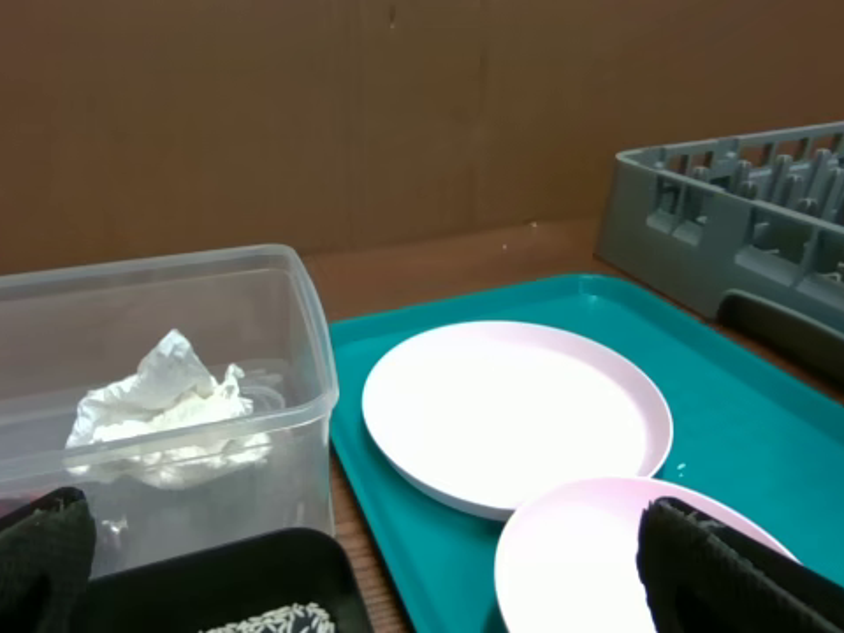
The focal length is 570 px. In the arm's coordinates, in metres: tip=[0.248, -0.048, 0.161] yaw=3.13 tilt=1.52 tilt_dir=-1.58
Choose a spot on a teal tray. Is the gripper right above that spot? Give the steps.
Teal tray: at (776, 449)
Going straight down, the gripper lands: below the picture
Offset right in the picture ≈ 0.237 m
Offset up in the picture ≈ 0.192 m
Picture right, in the arm's axes = (cos(yaw), sin(yaw)) = (cos(3.13), sin(3.13)) = (-1.000, 0.012)
Picture up, in the arm's axes = (-sin(yaw), cos(yaw)) = (-0.012, -1.000)
Move = offset right · picture right + offset up · picture up = 0.237 · (-1.000, 0.012) + 0.192 · (-0.012, -1.000) = (-0.239, -0.189) m
New position = tip + move = (0.248, -0.048) + (-0.239, -0.189) = (0.009, -0.237) m
Length of the move = √((-0.239)² + (-0.189)²) = 0.305 m
Lined up (within 0.02 m)? 0.305 ≥ 0.02, so no
